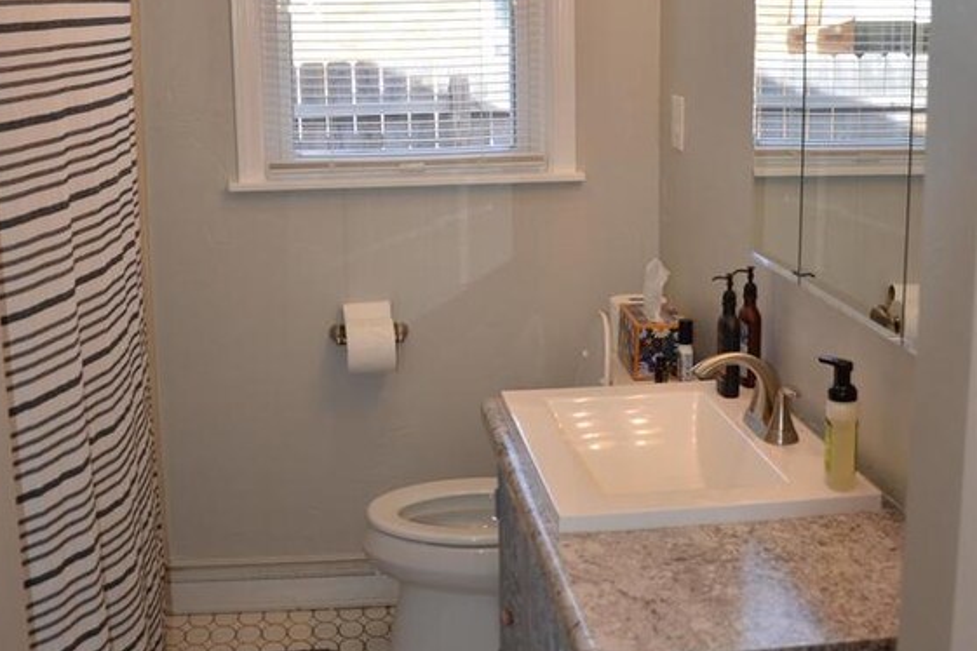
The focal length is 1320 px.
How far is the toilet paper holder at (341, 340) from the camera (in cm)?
338.1
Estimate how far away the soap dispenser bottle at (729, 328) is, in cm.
258.4
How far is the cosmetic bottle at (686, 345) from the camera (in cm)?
287.5
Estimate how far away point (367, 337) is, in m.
3.309
